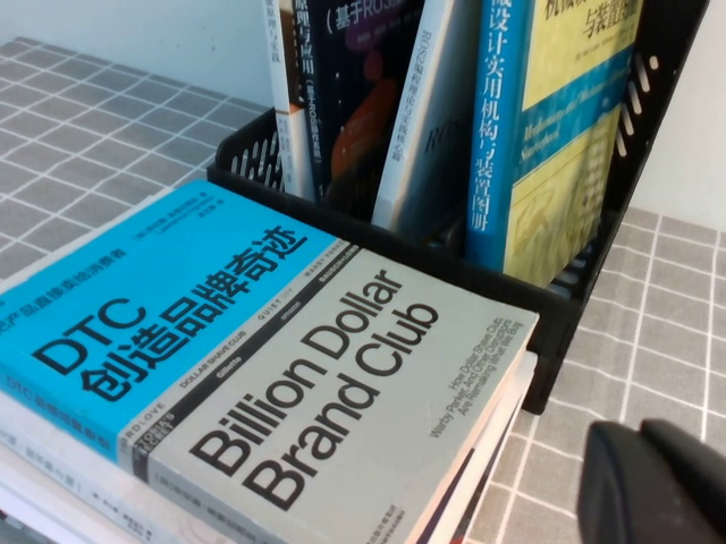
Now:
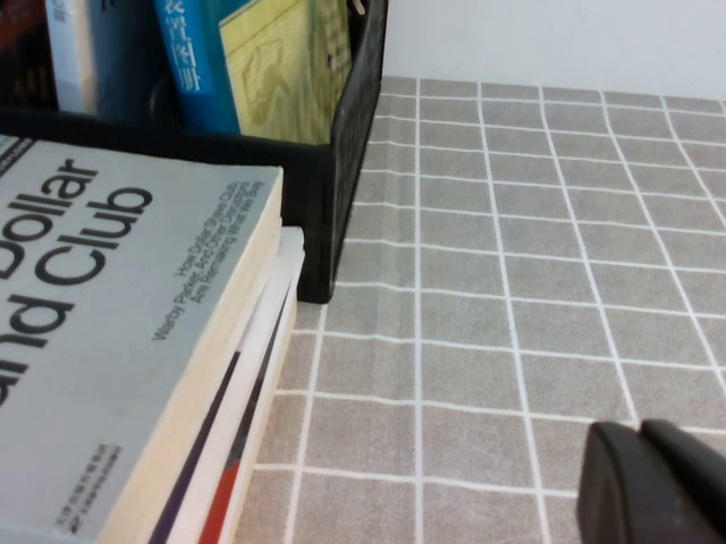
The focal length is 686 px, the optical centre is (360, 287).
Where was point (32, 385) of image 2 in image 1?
[350, 447]
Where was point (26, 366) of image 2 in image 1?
[348, 431]
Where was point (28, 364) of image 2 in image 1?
[349, 430]
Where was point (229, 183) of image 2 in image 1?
[496, 317]
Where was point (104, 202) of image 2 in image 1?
[404, 312]
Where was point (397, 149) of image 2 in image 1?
[627, 282]
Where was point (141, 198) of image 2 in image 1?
[430, 315]
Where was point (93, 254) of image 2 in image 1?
[394, 354]
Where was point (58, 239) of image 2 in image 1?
[372, 336]
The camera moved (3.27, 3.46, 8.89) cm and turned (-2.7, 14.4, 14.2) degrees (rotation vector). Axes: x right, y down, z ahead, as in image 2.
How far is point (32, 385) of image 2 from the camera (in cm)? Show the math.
In image 1: (350, 447)
Lens distortion: small
Corrected for the turn = (350, 447) rotated by (2.7, -14.4, -14.2) degrees = (213, 437)
Disparity in x = 213 - 32 = 181 px
Pixels from centre = 213 - 360 = -147 px
Depth = (focal length * move right - pixels from centre * move ahead) / disparity = (686 * 3.27 - (-147) * 8.89) / 181 = (2243.22 - (-1306.83)) / 181 = 3550.05 / 181 = 19.6 cm
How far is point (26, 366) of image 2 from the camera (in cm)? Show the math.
In image 1: (348, 431)
Lens distortion: small
Corrected for the turn = (348, 431) rotated by (2.7, -14.4, -14.2) degrees = (207, 422)
Disparity in x = 207 - 26 = 181 px
Pixels from centre = 207 - 360 = -153 px
Depth = (focal length * move right - pixels from centre * move ahead) / disparity = (686 * 3.27 - (-153) * 8.89) / 181 = (2243.22 - (-1360.17)) / 181 = 3603.39 / 181 = 19.9 cm
